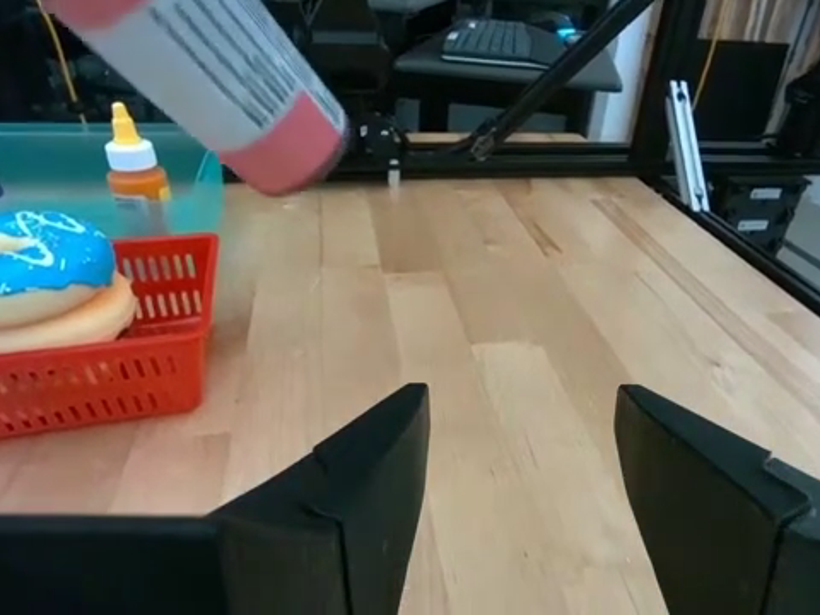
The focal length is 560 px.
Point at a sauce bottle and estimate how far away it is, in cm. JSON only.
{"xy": [140, 188], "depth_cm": 36.3}
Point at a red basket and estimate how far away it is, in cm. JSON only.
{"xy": [17, 393], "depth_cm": 25.6}
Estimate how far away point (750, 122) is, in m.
3.42
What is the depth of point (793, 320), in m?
0.42
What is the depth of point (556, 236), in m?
0.52
